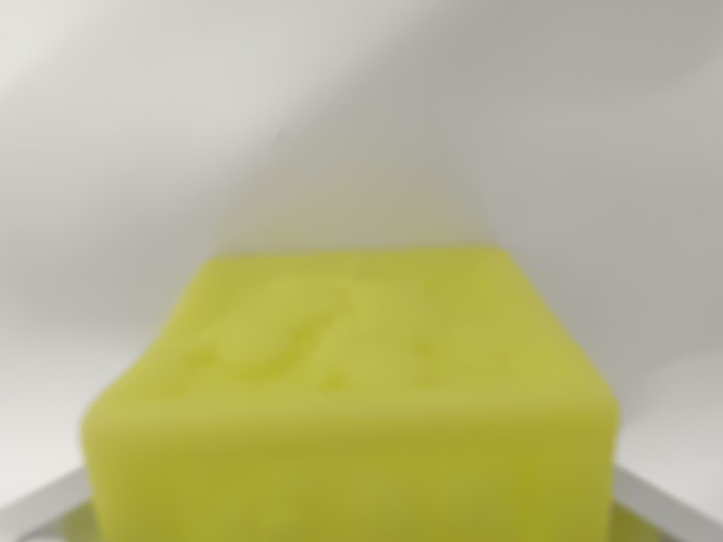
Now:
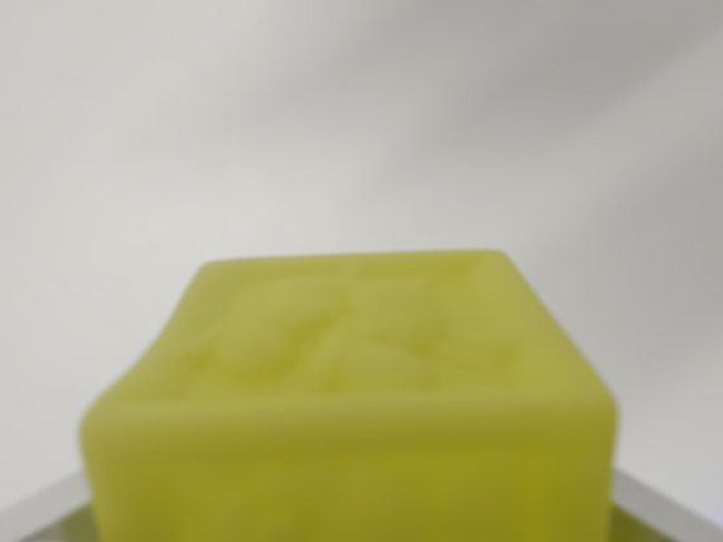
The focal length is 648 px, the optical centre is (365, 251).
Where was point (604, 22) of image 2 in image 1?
out of view
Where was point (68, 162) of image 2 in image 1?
out of view
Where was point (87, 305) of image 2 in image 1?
out of view
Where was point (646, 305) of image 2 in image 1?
out of view
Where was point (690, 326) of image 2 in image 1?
out of view
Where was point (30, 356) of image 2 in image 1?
out of view
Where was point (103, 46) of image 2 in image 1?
out of view
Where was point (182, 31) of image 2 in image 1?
out of view
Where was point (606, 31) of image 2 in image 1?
out of view
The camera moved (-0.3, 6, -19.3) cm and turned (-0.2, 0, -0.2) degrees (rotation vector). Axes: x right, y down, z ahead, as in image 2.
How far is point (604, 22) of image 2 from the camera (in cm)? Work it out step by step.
Match in image 1: out of view, so can't triangulate
Estimated depth: about 29.3 cm
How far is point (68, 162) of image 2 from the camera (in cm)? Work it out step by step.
Match in image 1: out of view, so can't triangulate
Estimated depth: about 31.6 cm
